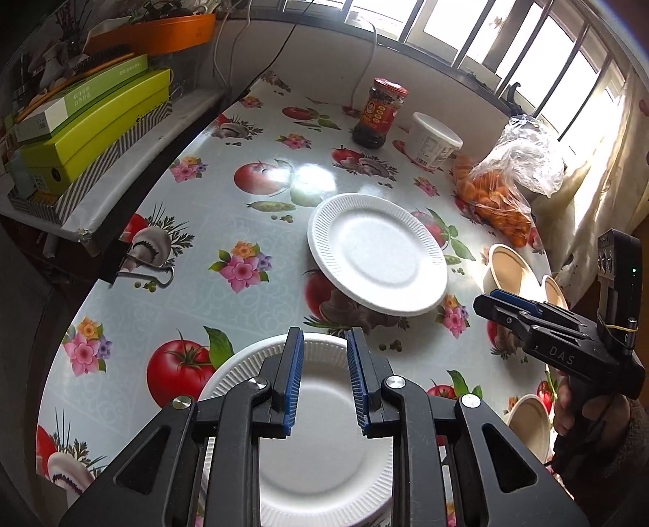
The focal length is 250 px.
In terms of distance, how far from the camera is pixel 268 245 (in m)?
0.26

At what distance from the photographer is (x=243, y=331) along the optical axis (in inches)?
8.07

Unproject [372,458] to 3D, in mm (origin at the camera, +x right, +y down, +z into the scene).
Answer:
(41, 155, 161)

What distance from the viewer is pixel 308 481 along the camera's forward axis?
0.14m

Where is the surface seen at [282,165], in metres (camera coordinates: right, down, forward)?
(-0.058, -0.153, 0.332)

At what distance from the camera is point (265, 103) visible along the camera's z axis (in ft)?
1.43

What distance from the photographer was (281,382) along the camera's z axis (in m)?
0.08

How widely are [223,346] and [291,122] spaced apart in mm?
417

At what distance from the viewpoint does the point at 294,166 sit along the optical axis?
33.7 cm

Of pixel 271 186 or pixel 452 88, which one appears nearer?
pixel 271 186

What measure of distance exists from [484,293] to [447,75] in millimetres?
511

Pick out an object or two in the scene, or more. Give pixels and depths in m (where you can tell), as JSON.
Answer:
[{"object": "orange basin", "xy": [162, 32]}, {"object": "white ribbed paper plate", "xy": [377, 253], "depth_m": 0.283}]

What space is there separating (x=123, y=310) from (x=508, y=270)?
0.51 metres

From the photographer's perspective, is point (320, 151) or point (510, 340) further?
point (320, 151)

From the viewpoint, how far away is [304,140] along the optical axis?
38.8 centimetres

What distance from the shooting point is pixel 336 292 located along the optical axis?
24.9 cm

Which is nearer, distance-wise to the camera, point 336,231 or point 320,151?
point 336,231

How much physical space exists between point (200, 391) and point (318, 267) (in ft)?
0.55
